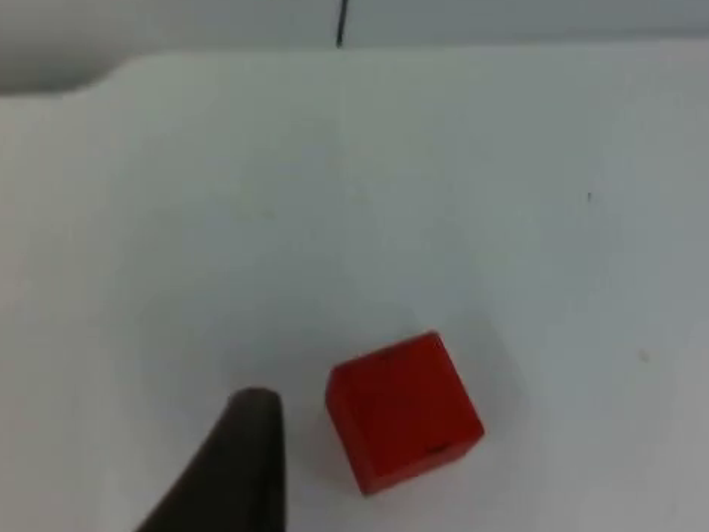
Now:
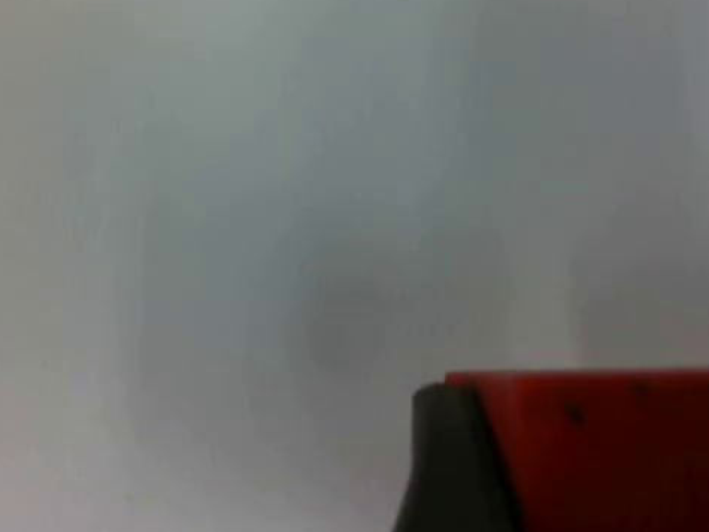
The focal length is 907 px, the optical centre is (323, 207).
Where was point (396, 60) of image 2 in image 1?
[283, 283]
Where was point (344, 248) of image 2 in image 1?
[268, 361]
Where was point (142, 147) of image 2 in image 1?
[177, 327]
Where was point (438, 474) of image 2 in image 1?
on the gripper
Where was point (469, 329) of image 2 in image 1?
[324, 390]
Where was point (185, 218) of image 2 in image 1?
[199, 355]
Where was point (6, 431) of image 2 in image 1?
[126, 453]
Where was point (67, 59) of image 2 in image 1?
[141, 293]
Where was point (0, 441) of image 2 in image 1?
[124, 458]
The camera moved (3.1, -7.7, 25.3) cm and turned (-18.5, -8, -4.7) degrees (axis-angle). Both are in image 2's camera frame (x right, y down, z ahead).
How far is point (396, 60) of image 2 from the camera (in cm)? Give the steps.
Match in image 1: (283, 283)
Lens distortion: small
With the camera's turn undone = (283, 283) rotated by (18.5, 8, 4.7) degrees = (418, -13)
Parallax in y = -13 − 60 = -73 px
Pixels from centre = -13 − 207 = -220 px
Depth = (focal length × move down − pixels from centre × move ahead) ÷ parallax = (907 × (-7.7) − (-220) × 25.3) ÷ (-73) = (-6983.9 − (-5566)) ÷ (-73) = -1417.9 ÷ (-73) = 19.4 cm
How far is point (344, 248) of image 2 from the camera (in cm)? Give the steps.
Match in image 1: (268, 361)
Lens distortion: small
With the camera's turn undone = (268, 361) rotated by (18.5, 8, 4.7) degrees = (396, 66)
Parallax in y = 66 − 248 = -182 px
Pixels from centre = 66 − 207 = -141 px
Depth = (focal length × move down − pixels from centre × move ahead) ÷ parallax = (907 × (-7.7) − (-141) × 25.3) ÷ (-182) = (-6983.9 − (-3567.3)) ÷ (-182) = -3416.6 ÷ (-182) = 18.8 cm
